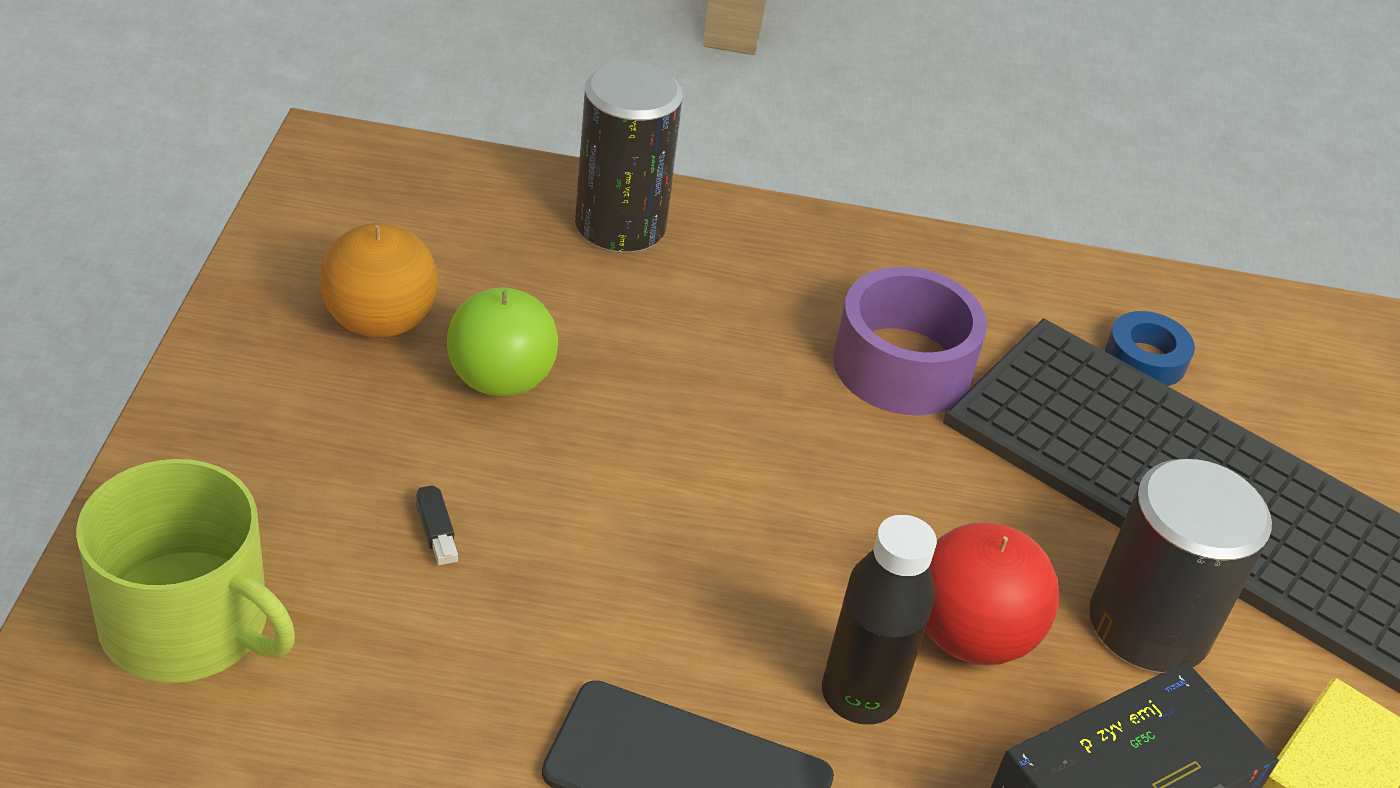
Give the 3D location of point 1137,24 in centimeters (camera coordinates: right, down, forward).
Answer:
(76.5, -64.6, 296.4)

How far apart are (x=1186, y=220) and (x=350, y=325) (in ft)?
5.82

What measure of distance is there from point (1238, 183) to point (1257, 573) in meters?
1.75

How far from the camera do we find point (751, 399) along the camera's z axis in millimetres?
1110

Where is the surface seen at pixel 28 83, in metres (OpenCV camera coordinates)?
(-0.986, -0.456, 2.489)

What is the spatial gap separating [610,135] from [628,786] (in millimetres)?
453

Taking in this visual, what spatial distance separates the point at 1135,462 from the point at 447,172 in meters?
0.53

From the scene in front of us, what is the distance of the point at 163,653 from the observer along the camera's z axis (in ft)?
2.91

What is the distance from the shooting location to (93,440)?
2.00 m

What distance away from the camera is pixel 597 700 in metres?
0.92

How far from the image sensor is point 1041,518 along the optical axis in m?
1.06

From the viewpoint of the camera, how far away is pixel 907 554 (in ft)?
2.79

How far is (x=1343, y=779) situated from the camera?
0.89 meters

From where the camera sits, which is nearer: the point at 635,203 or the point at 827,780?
the point at 827,780

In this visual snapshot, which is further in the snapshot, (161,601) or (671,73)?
(671,73)

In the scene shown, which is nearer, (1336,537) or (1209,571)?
(1209,571)

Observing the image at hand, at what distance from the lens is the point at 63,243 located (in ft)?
7.37
